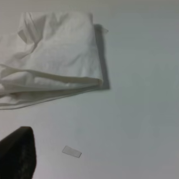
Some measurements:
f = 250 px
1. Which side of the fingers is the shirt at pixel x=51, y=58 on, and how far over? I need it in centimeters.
13.1 left
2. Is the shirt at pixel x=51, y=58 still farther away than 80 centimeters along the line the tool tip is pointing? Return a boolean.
false
